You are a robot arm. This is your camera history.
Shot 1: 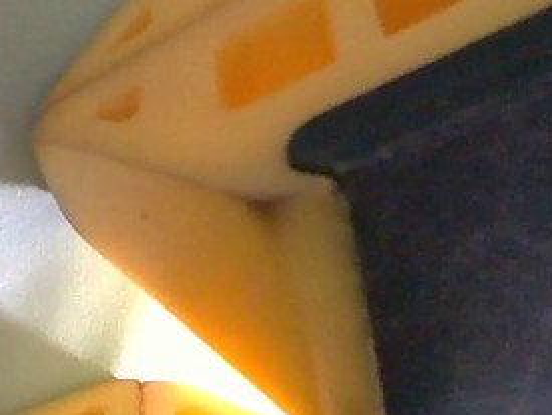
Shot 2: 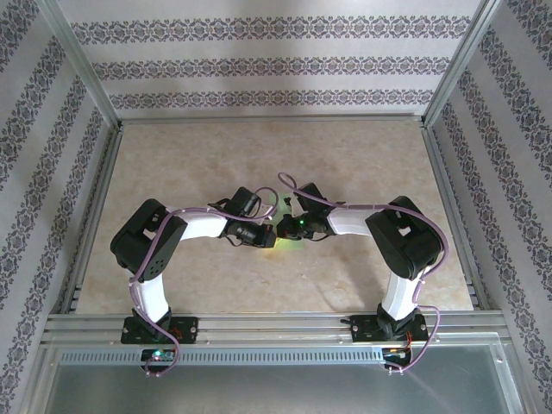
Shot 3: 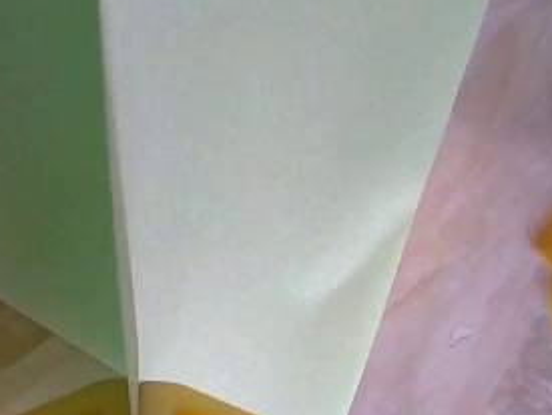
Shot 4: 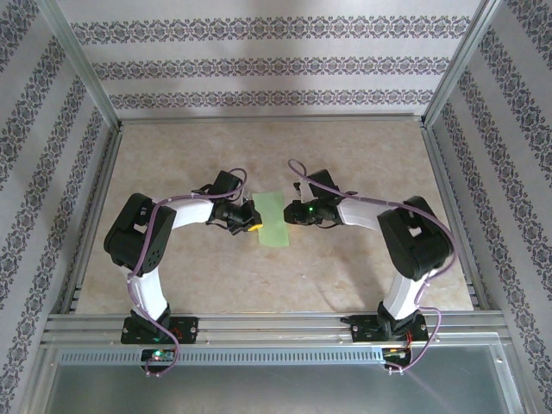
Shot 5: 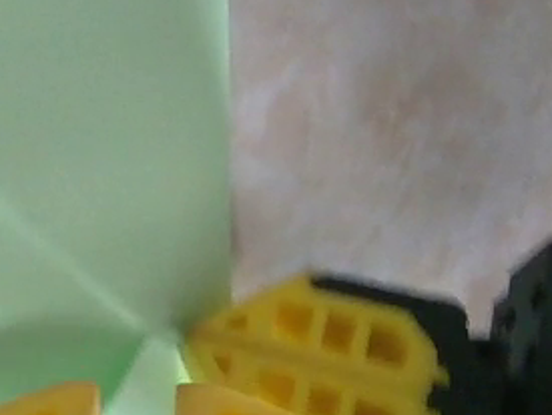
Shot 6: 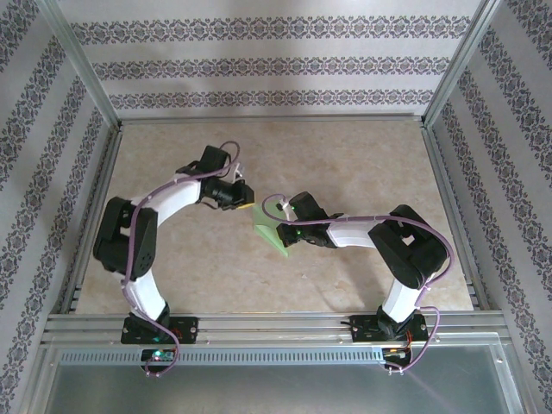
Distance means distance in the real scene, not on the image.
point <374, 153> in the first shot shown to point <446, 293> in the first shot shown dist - 0.012 meters
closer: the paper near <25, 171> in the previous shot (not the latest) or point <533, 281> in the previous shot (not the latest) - the paper near <25, 171> in the previous shot (not the latest)
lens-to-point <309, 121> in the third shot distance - 0.116 meters
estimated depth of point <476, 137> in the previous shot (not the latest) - 0.323 meters
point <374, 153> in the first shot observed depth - 0.046 meters
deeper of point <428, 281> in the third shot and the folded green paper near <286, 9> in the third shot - point <428, 281> in the third shot
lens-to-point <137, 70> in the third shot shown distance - 0.082 meters
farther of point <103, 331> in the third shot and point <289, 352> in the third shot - point <289, 352> in the third shot
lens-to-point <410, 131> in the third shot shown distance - 0.146 meters
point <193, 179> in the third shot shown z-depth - 0.098 meters
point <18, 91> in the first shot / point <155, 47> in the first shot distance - 0.016 meters
